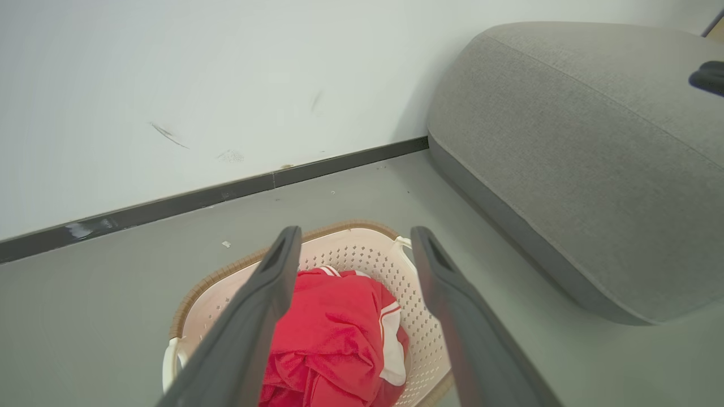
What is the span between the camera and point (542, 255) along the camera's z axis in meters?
0.497

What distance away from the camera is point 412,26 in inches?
19.61

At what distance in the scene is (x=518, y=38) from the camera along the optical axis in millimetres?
450

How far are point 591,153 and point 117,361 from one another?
704 mm

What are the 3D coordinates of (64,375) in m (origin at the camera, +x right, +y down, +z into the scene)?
(-0.394, 0.237, 0.345)

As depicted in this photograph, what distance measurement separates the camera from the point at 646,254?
0.342m

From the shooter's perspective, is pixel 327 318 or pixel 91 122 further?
pixel 91 122

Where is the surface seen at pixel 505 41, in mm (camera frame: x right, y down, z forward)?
(241, -259, 456)

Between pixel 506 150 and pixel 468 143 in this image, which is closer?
pixel 506 150

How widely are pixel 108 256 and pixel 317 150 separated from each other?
0.417 metres

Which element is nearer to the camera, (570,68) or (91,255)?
(570,68)

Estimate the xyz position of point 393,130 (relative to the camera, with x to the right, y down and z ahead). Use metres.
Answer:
(0.079, -0.160, 0.676)

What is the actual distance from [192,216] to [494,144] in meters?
0.578

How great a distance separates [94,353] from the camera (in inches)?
14.46

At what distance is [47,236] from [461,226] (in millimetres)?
756

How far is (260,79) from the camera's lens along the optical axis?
444mm

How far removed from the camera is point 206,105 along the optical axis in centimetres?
43.2

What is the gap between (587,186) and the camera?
1.252 feet

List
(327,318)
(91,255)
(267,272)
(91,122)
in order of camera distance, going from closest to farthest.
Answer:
(267,272), (327,318), (91,122), (91,255)

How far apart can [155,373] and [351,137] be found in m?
0.521

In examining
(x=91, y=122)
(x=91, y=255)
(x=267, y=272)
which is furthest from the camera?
(x=91, y=255)

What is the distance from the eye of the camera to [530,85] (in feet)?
1.383

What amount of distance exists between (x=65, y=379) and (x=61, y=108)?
0.355 m
